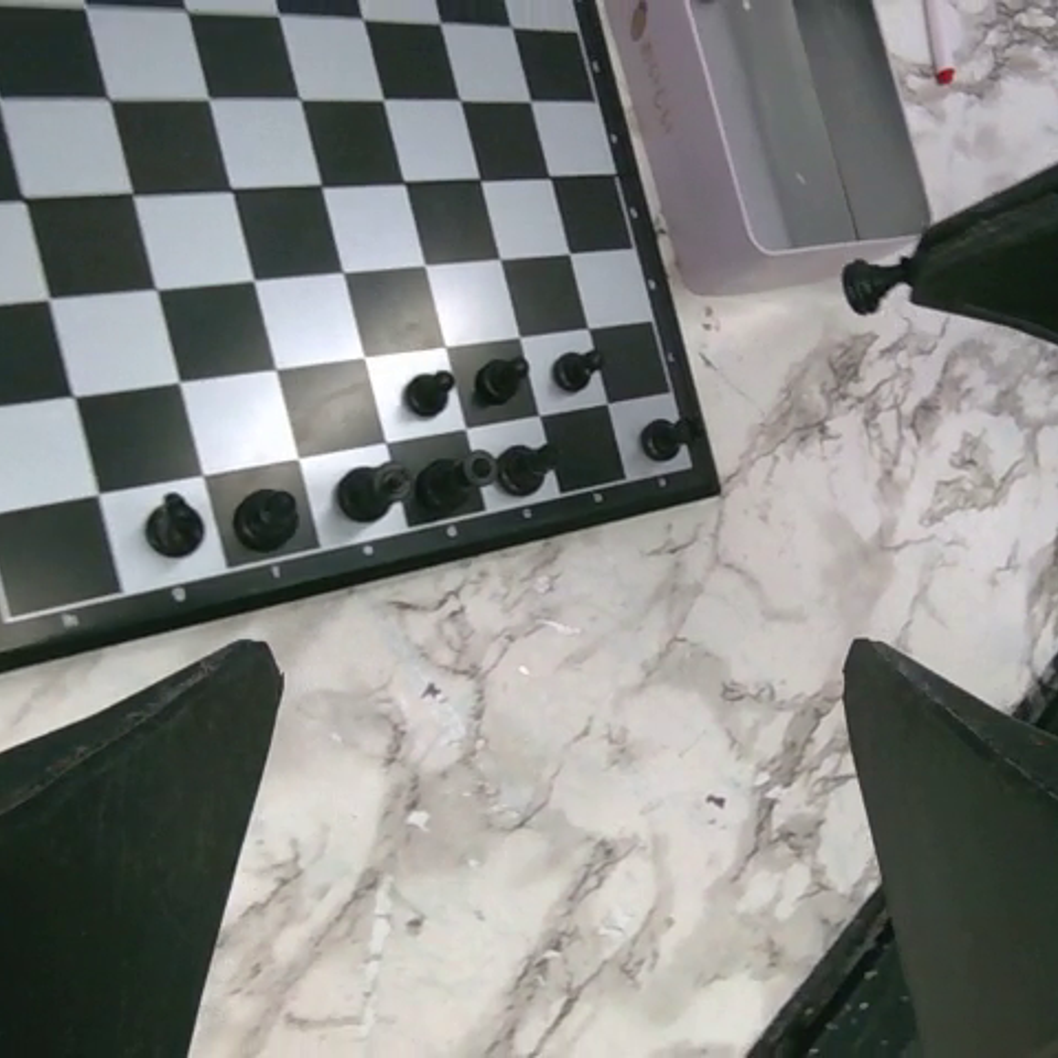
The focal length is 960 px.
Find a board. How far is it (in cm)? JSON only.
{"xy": [221, 210], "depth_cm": 32.5}
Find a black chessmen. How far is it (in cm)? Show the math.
Pixel: (371, 486)
Edges: (338, 492), (408, 492)
Span in the image = 408 - 338 = 70 px
Real span ≈ 2.4 cm
Distance from the camera = focal length * real span / span in the image = 960 * 2.4 / 70 = 32.9 cm
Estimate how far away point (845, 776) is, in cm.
44.7
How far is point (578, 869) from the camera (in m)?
0.378
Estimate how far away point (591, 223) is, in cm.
39.6
